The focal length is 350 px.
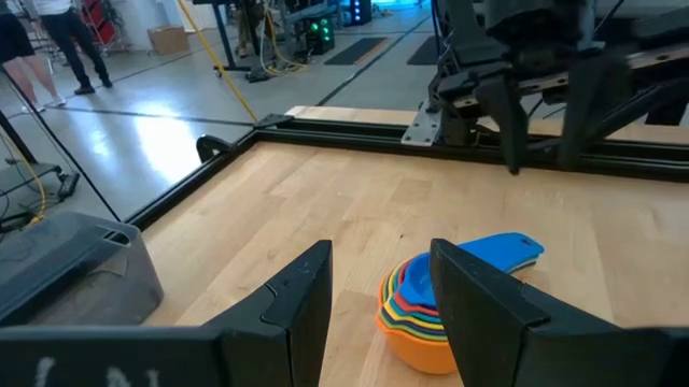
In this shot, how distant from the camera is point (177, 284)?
38.7cm

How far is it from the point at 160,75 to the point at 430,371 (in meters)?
5.528

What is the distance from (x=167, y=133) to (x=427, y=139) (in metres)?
3.134

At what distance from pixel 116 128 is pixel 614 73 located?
13.130 feet

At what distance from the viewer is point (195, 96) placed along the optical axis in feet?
12.809

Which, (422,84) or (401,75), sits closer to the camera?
(422,84)

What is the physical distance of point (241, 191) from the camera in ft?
1.752

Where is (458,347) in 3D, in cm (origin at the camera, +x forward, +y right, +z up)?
(8.5, 2.7, -3.7)

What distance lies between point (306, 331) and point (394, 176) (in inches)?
18.10

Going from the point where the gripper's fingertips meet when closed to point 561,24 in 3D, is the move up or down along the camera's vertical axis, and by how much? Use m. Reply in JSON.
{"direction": "up", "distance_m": 0.146}

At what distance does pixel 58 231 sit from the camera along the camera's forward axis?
14.52 inches

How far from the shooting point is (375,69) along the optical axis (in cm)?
402.8

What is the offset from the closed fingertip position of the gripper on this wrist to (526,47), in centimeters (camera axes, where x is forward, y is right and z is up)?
(16.8, 13.4, 13.9)

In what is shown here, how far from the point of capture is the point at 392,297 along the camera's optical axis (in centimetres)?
26.1

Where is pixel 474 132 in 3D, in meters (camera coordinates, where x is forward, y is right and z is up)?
(0.529, 0.193, 0.098)

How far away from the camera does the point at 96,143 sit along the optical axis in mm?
3112

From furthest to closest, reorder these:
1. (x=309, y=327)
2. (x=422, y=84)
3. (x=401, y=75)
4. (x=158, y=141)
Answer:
(x=401, y=75), (x=422, y=84), (x=158, y=141), (x=309, y=327)

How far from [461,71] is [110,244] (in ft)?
1.526

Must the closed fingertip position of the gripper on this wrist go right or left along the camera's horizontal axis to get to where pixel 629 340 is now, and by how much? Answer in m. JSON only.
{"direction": "right", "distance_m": 0.021}

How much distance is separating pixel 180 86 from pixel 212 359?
4904 millimetres

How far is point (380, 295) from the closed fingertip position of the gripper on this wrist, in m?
0.179

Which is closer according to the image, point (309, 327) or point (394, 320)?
point (309, 327)

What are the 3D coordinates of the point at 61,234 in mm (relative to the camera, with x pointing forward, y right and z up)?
(370, -306, -41)

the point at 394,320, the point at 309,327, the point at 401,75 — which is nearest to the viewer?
the point at 309,327

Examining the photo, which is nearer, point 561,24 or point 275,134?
point 561,24

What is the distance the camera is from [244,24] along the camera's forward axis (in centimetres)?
431.1

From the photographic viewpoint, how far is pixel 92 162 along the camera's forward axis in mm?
2789
